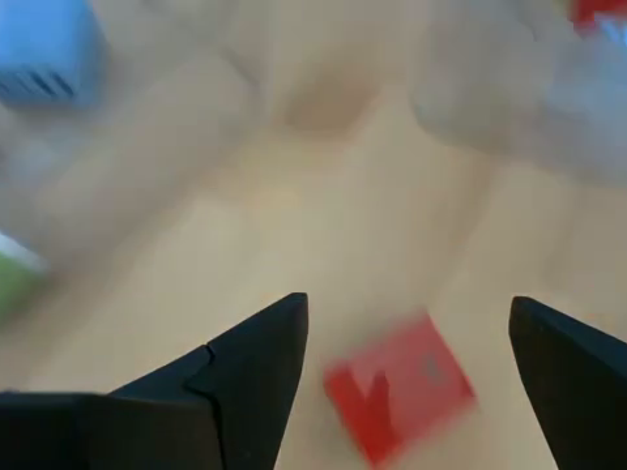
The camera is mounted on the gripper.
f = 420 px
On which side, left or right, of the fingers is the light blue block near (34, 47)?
Left.
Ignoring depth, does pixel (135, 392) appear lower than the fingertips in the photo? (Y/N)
Y.
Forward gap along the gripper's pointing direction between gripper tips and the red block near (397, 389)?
5.2cm.
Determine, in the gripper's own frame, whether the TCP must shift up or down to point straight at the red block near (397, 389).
Down.
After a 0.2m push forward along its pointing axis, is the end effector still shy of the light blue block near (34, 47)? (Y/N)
N.
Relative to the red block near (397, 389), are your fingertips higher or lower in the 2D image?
Higher.
